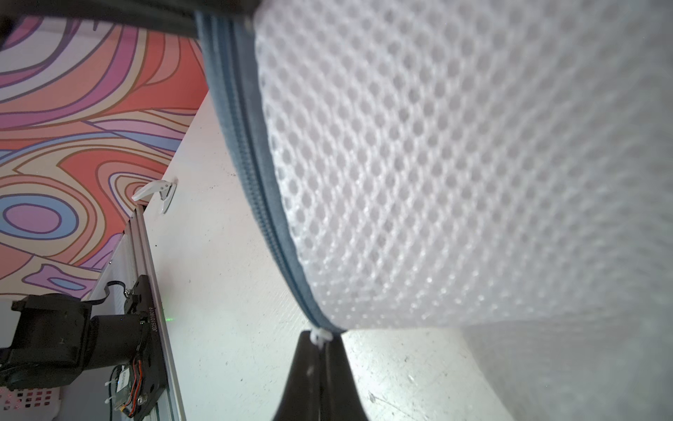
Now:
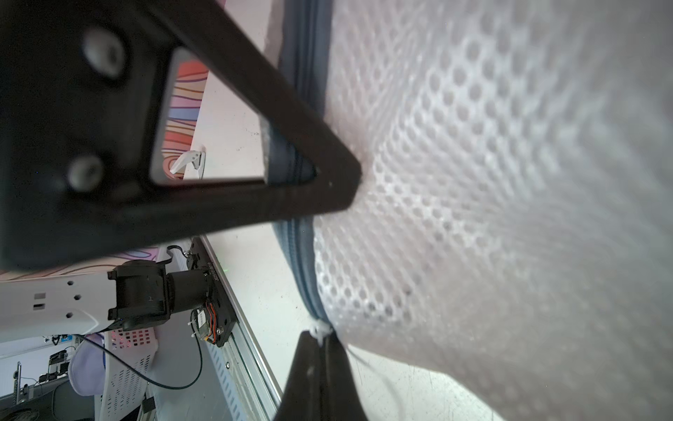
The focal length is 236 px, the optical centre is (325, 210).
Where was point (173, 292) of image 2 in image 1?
[94, 340]
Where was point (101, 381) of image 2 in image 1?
out of view
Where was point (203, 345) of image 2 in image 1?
[116, 416]
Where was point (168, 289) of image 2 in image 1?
[88, 337]
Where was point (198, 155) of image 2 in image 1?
[168, 186]
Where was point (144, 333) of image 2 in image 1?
[44, 392]
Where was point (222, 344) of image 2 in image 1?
[141, 418]
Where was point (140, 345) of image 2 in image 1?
[34, 407]
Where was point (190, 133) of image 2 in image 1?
[166, 162]
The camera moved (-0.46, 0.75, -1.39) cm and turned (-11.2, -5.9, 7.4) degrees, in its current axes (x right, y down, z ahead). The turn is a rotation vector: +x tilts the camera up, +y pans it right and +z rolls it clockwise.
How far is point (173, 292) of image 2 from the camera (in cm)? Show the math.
Match in image 1: (94, 340)
Lens distortion: small, but non-square pixels can throw off triangulation
Depth: about 38.7 cm
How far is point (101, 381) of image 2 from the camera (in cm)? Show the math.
Match in image 1: out of view, so can't triangulate
Depth: about 63.7 cm
